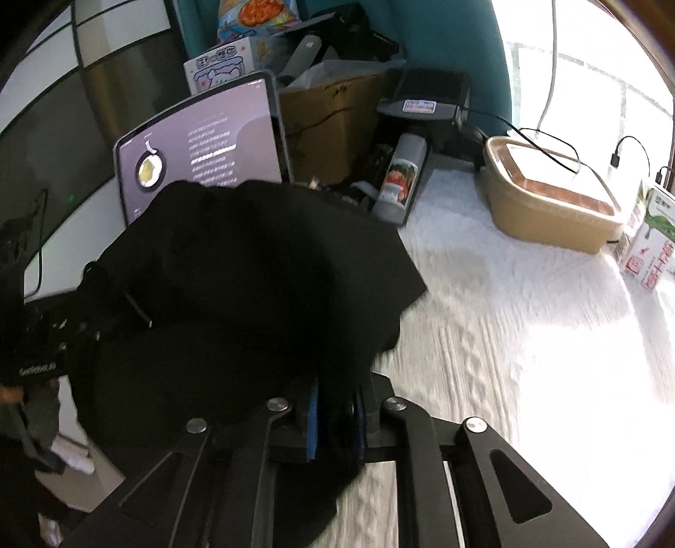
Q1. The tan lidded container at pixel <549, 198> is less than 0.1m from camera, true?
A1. No

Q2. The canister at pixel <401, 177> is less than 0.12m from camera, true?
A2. No

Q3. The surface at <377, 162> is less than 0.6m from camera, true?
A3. Yes

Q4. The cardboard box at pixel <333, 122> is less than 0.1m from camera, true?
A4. No

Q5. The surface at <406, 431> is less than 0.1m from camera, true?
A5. Yes

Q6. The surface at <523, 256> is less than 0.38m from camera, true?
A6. Yes

